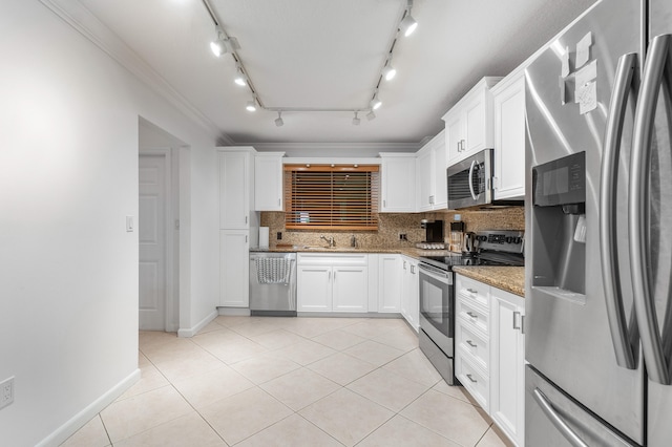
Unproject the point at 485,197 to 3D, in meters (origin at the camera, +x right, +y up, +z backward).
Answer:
(1.13, 0.19, -2.28)

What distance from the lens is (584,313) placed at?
807 millimetres

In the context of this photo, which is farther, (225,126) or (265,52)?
(225,126)

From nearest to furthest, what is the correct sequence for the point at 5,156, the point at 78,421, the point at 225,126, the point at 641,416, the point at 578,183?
the point at 641,416, the point at 578,183, the point at 5,156, the point at 78,421, the point at 225,126

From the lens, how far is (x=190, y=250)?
11.1ft

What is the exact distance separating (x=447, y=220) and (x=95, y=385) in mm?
3986

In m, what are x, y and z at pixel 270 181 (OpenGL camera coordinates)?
(-0.94, 0.61, -4.30)

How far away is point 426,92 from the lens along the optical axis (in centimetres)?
285

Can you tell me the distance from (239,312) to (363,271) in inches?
70.0

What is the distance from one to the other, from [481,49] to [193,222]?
321 cm

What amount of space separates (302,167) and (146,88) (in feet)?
7.33

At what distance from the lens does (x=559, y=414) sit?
915mm

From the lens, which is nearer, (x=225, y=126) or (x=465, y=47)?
(x=465, y=47)

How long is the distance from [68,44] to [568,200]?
2.60 meters

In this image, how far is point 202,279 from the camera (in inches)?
146

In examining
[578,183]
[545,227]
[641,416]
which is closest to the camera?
[641,416]

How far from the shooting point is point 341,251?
4.04 metres

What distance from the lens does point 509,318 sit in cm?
162

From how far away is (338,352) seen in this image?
296 cm

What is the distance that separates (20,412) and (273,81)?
8.72ft

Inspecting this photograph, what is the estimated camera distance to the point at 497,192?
219 cm

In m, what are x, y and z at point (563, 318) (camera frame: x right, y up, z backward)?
(0.67, -0.28, -0.89)

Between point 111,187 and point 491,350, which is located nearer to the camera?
point 491,350
